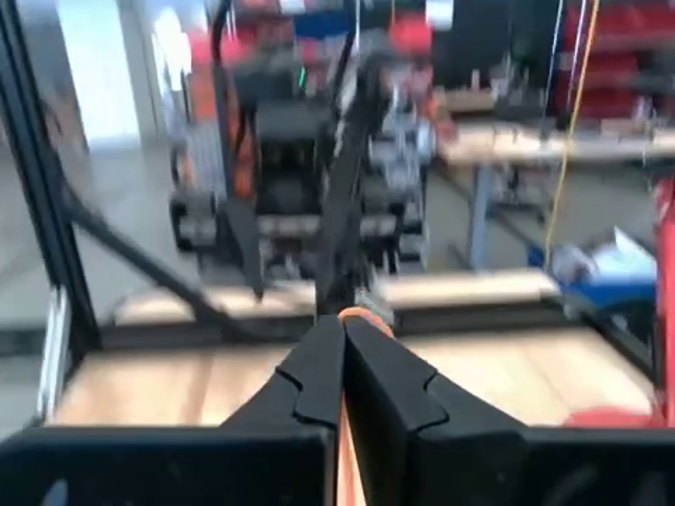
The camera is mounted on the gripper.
Give me the range from the camera to the spot at column 554, row 82. In m, please. Just the number. 4.52
Give me the range from the camera to the spot at column 651, row 37. In m, please. Just the number. 4.33
Give me the range from the camera to the spot at column 207, row 113. In m, please. Just the number. 2.50
